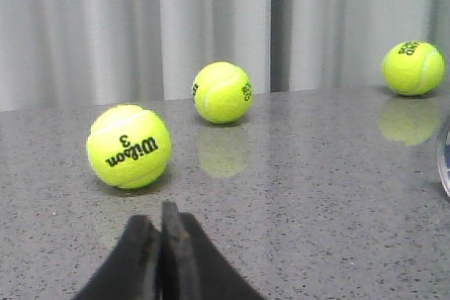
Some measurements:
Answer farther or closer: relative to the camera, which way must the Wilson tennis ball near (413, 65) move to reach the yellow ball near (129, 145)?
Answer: Closer
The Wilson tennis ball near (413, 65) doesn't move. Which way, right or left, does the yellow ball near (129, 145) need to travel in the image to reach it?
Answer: Right
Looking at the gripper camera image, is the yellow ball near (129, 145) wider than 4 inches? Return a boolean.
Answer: False
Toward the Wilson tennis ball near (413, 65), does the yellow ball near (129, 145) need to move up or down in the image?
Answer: Up
